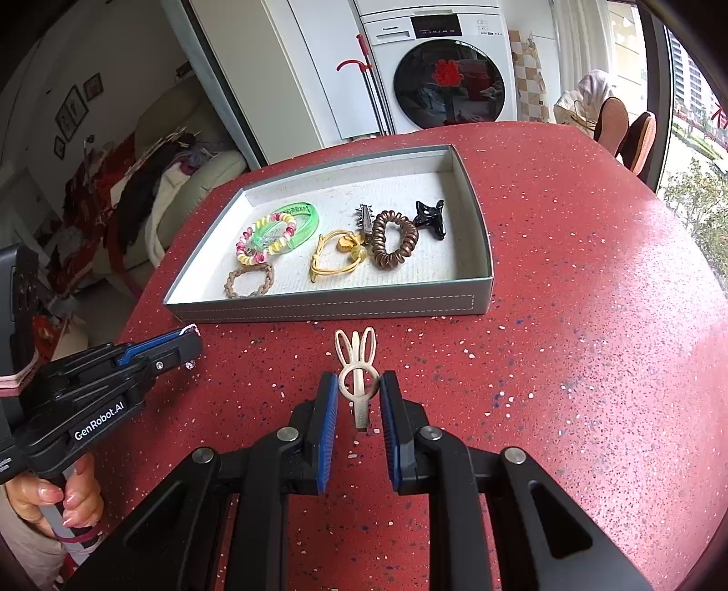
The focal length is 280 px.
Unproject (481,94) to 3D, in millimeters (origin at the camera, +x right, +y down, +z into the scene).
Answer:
(553, -950, 864)

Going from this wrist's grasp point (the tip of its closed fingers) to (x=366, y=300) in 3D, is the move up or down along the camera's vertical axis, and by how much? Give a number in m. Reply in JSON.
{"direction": "up", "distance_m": 0.043}

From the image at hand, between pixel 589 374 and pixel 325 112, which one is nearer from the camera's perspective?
pixel 589 374

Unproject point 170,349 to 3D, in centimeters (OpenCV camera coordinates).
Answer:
(-12.0, 2.6, 15.1)

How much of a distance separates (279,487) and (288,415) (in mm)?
123

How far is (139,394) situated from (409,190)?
30.1 cm

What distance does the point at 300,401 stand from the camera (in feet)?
0.580

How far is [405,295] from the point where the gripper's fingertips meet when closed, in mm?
67

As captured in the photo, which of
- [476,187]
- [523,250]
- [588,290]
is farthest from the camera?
[476,187]

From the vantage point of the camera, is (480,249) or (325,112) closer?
(480,249)

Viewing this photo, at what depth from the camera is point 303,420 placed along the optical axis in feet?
0.279

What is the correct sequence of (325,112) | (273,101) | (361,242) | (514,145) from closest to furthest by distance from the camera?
(361,242)
(514,145)
(273,101)
(325,112)

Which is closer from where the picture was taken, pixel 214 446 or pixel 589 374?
pixel 589 374

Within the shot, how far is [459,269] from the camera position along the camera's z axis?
20.1cm

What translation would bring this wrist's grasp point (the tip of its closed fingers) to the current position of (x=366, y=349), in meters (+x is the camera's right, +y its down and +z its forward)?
(0.005, -0.012, 0.041)

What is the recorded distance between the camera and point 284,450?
7.0 centimetres

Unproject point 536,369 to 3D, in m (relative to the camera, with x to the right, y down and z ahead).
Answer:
(0.110, 0.036, 0.143)

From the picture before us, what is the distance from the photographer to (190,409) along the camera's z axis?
7.71 inches

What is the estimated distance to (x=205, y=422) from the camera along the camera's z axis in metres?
0.185

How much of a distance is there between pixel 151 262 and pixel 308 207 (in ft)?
3.578

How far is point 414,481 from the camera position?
0.063m

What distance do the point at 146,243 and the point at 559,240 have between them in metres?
1.268

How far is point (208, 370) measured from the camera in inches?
8.49

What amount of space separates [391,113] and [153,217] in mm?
1102

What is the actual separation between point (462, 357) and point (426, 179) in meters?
0.219

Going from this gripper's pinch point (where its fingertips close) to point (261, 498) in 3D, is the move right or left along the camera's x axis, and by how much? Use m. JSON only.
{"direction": "left", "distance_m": 0.023}

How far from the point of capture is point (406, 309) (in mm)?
182
